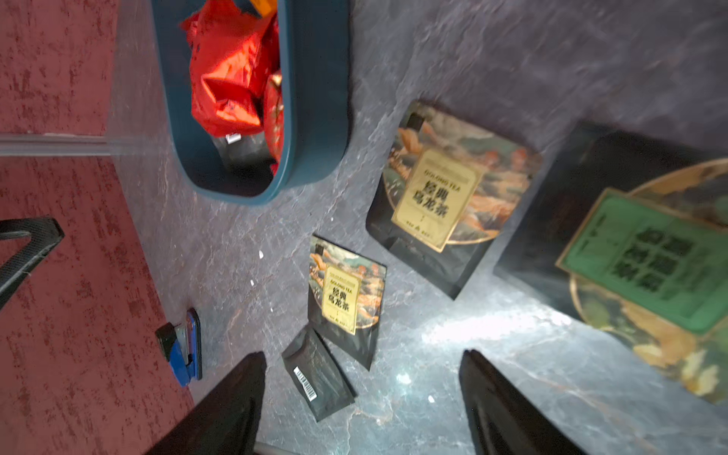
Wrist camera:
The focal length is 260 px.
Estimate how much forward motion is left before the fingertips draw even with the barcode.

11.6 cm

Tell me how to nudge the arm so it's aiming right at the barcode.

Left 6.2 cm, down 18.9 cm

